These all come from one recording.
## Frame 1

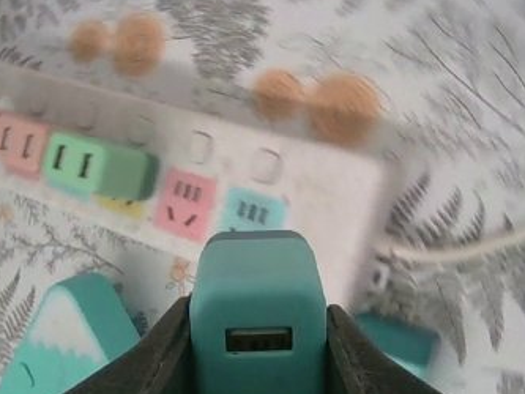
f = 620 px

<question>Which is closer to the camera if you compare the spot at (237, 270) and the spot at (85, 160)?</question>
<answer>spot at (237, 270)</answer>
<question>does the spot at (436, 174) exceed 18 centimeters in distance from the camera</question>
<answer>yes</answer>
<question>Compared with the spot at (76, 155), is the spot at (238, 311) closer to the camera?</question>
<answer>yes</answer>
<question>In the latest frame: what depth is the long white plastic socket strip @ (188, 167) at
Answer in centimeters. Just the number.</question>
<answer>33.5</answer>
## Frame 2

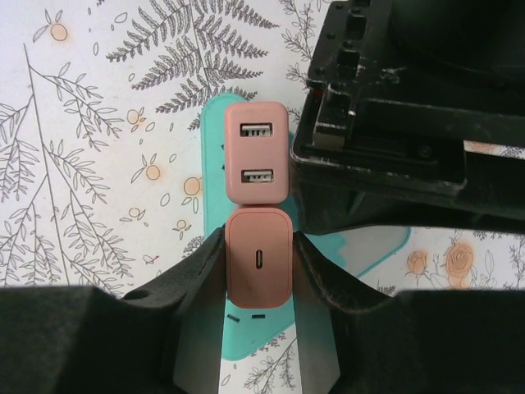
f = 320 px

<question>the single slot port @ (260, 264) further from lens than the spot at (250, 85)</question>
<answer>no</answer>
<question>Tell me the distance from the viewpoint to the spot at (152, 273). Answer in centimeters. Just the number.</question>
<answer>20.0</answer>
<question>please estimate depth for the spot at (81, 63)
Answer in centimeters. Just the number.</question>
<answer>17.7</answer>
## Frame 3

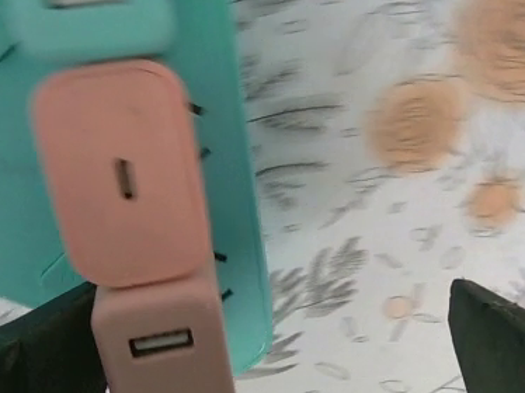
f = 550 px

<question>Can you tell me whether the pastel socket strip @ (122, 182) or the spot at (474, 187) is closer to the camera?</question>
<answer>pastel socket strip @ (122, 182)</answer>
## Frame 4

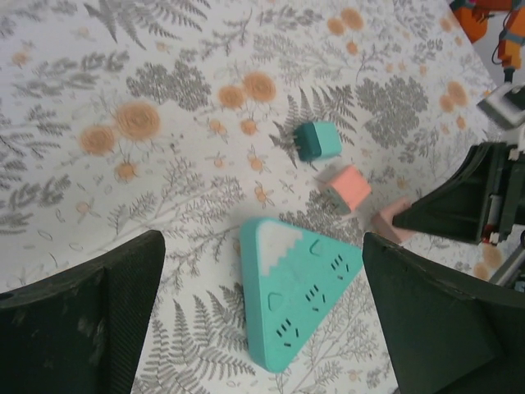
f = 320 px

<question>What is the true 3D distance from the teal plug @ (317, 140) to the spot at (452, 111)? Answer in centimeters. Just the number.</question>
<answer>30.2</answer>
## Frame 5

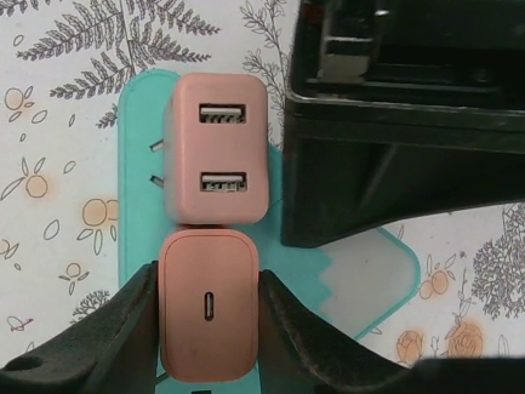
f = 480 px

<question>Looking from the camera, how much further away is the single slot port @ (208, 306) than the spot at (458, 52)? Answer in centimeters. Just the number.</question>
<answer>2.2</answer>
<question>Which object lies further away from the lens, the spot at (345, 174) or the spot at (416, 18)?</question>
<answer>spot at (345, 174)</answer>
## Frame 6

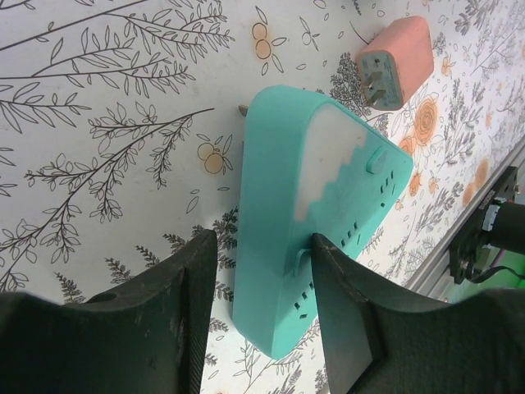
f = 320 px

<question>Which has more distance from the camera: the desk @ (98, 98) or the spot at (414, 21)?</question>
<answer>spot at (414, 21)</answer>
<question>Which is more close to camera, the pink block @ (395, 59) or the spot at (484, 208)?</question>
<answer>pink block @ (395, 59)</answer>
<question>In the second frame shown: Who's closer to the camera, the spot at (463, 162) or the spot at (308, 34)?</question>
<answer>spot at (463, 162)</answer>
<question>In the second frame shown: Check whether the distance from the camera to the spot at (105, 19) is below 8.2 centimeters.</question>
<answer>no</answer>
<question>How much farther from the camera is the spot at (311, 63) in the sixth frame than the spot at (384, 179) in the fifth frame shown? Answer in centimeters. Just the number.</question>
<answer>4.5</answer>
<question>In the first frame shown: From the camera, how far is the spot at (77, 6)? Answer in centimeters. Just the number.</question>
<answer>42.3</answer>
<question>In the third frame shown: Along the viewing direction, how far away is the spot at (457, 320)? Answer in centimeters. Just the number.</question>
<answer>13.8</answer>
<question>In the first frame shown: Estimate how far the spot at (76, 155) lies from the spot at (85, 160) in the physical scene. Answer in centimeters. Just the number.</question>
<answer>0.7</answer>
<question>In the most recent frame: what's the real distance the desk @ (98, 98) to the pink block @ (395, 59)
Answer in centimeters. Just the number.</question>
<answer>15.9</answer>
